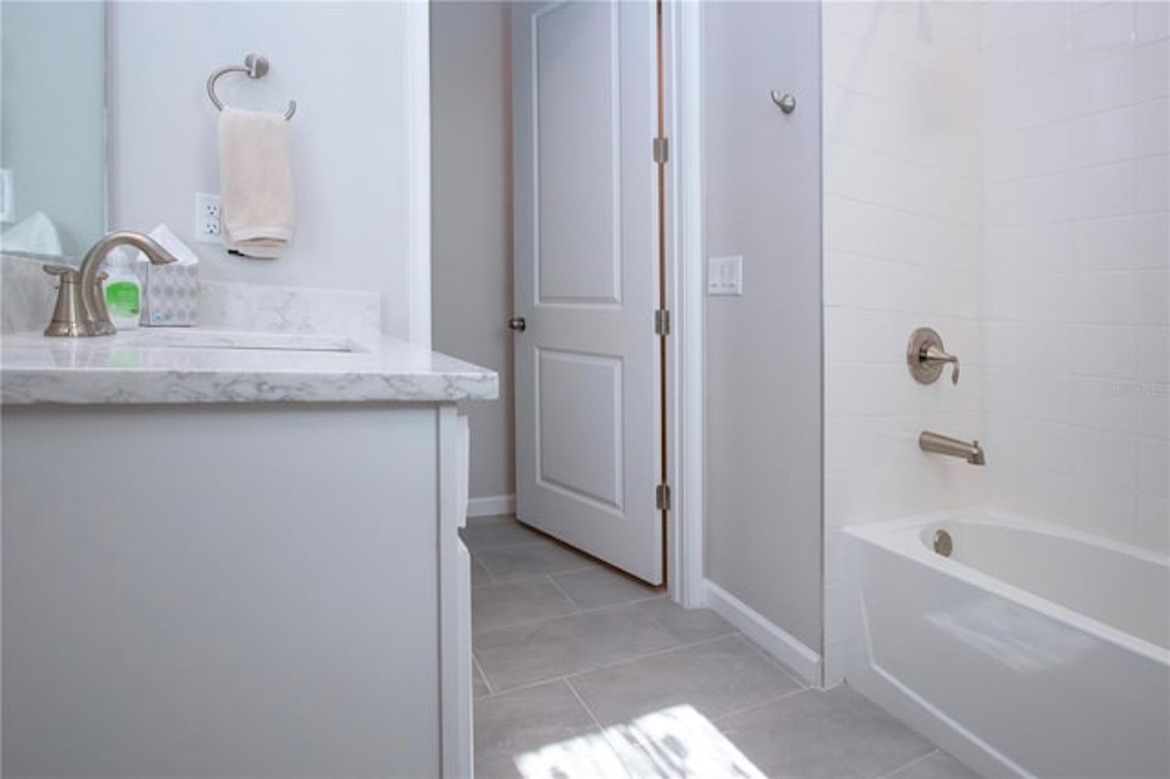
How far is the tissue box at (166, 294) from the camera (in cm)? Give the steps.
Edge pixels: (175, 262), (175, 327)
Physical size ≈ 13.8 cm
Size in pixels = 327 − 262 = 65 px
Focal length ≈ 690 px
Depth = focal length × physical size / size in pixels = 690 × 13.8 / 65 = 146.5 cm
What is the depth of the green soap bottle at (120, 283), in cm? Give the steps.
Edge pixels: (122, 247), (122, 329)
Physical size ≈ 17.4 cm
Size in pixels = 329 − 247 = 82 px
Depth = focal length × physical size / size in pixels = 690 × 17.4 / 82 = 146.4 cm
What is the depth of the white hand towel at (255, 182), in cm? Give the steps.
Edge pixels: (253, 110), (260, 257)
Physical size ≈ 32.8 cm
Size in pixels = √((260 − 253)² + (257 − 110)²) = 147 px
Depth = focal length × physical size / size in pixels = 690 × 32.8 / 147 = 154.0 cm
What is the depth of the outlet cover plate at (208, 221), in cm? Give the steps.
Edge pixels: (208, 193), (208, 243)
Physical size ≈ 11.5 cm
Size in pixels = 243 − 193 = 50 px
Depth = focal length × physical size / size in pixels = 690 × 11.5 / 50 = 158.7 cm
